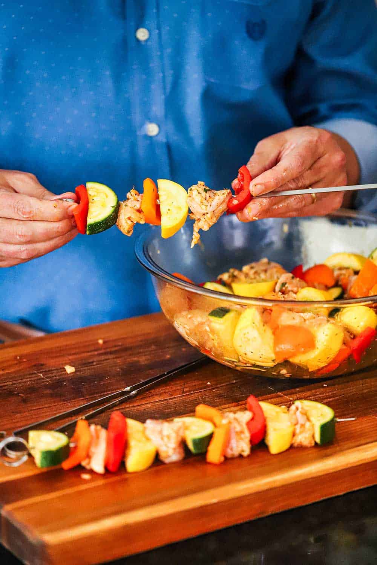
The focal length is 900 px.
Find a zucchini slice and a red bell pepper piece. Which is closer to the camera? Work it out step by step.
Zucchini slice: pixel (100, 208), depth ≈ 73.5 cm
Red bell pepper piece: pixel (116, 440), depth ≈ 62.9 cm
Comparison: 62.9 < 73.5
Closer: red bell pepper piece
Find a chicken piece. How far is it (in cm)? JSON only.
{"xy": [253, 273], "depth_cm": 84.4}
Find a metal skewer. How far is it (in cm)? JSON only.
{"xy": [113, 395], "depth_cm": 71.9}
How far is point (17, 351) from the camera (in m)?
0.805
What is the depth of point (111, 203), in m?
0.738
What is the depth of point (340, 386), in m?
0.740
